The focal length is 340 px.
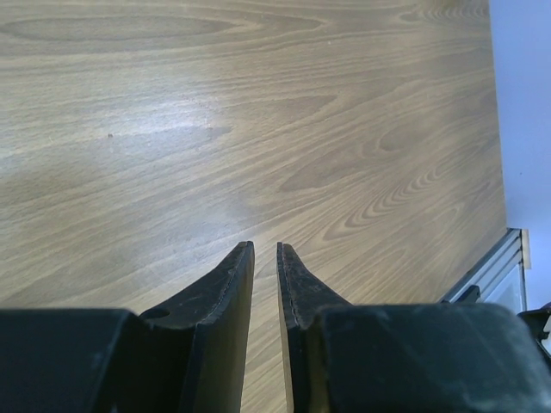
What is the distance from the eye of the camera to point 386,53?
40.1 centimetres

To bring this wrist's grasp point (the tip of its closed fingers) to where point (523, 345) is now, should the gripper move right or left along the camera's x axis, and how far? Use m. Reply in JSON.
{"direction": "right", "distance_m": 0.029}

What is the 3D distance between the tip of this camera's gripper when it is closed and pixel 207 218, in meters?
0.130

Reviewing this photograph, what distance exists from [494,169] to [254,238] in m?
0.536

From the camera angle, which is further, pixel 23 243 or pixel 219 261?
pixel 23 243

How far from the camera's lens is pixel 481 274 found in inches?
23.54

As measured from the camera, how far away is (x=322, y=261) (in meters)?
0.350

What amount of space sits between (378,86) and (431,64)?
5.20 inches

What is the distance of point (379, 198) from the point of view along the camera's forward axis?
1.330 feet

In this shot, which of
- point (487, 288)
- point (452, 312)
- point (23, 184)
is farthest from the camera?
point (487, 288)

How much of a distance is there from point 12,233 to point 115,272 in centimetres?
6.3

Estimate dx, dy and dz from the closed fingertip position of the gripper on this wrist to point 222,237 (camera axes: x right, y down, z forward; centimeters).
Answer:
(-4.0, 0.6, 12.8)

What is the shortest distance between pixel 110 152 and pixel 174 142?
45mm

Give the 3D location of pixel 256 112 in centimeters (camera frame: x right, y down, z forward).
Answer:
(-1.8, -8.6, 29.3)

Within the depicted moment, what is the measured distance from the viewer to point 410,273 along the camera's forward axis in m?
0.455

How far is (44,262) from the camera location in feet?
0.670

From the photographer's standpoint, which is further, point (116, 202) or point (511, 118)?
point (511, 118)

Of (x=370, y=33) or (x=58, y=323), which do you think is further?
(x=370, y=33)

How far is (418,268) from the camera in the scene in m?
0.468

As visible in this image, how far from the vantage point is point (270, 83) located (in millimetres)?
300

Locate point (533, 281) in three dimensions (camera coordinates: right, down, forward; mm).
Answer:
(560, 154, 730)

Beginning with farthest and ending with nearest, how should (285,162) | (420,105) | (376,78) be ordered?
(420,105) > (376,78) > (285,162)

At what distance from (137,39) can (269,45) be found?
0.379 ft

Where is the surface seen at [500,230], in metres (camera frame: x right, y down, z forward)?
(0.432, 0.037, 0.646)

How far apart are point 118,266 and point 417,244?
15.07 inches

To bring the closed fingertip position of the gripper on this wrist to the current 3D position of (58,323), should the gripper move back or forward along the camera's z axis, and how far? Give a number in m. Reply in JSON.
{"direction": "back", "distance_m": 0.113}

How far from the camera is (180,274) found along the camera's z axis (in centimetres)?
25.7
